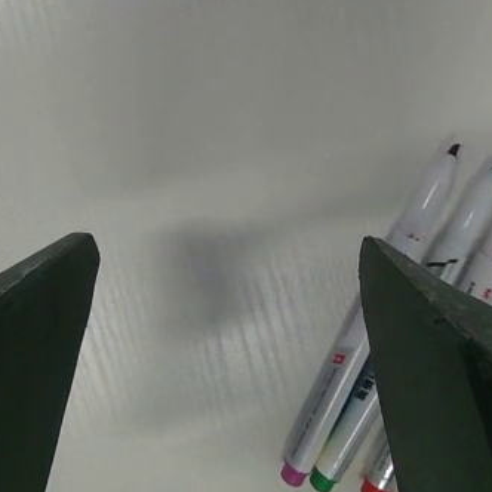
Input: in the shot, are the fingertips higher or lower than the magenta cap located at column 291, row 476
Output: Higher.
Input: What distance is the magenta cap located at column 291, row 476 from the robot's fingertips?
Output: 105 mm.
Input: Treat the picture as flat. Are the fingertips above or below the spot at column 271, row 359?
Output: Above.
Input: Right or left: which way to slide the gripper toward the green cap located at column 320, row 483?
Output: Right.
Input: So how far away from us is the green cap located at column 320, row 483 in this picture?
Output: 208 mm.
